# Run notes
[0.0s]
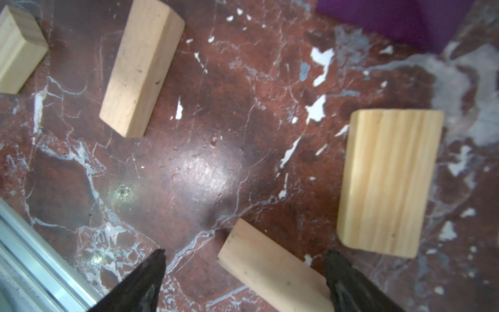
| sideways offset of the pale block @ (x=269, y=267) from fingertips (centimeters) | right 1.6 |
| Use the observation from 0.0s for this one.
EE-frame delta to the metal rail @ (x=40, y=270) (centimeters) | left 21.0, down 9.4, forward 5.5 |
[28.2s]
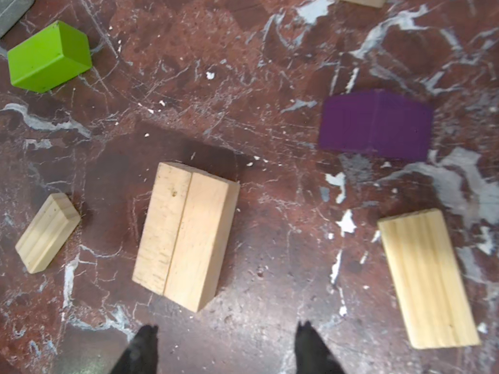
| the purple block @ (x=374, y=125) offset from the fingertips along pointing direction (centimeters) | 8.7 |
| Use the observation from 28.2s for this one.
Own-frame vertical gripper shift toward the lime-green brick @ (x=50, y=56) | up |
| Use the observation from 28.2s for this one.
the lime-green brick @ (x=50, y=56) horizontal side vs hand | left |
